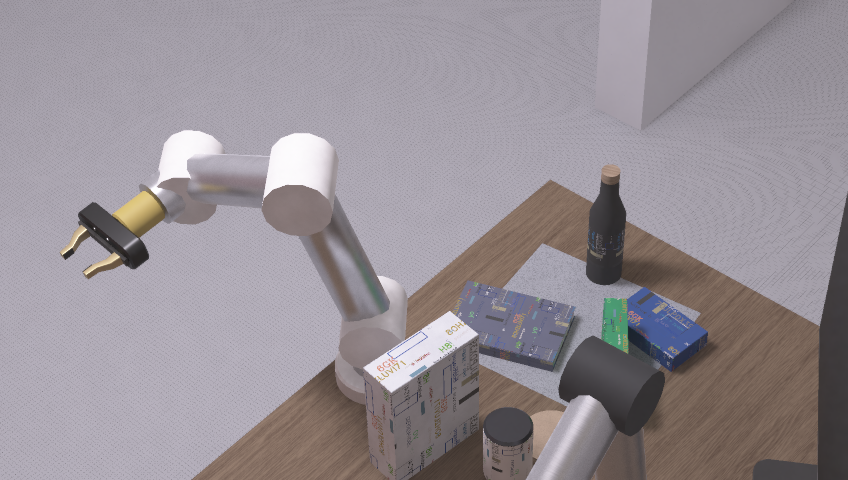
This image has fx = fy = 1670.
Measured point to point, the box near (662, 330) and the bottle near (606, 230) are 0.18 m apart.
The distance from the camera to the spot at pixel (730, 73) comes out to 4.22 m.
For the box near (662, 330) versus the spot at pixel (718, 260), closer to the camera is the box near (662, 330).
When the spot at pixel (363, 394) and the spot at pixel (477, 233) are compared by camera distance, the farther is the spot at pixel (477, 233).
The distance from the camera to the book near (515, 324) is 2.70 m.
From the lens, the bottle near (606, 230) is about 2.70 m away.
Along the camera's viewing axis, the spot at pixel (681, 238) is 3.80 m out.
Between the book near (515, 324) and the spot at pixel (681, 238), the distance is 1.20 m.
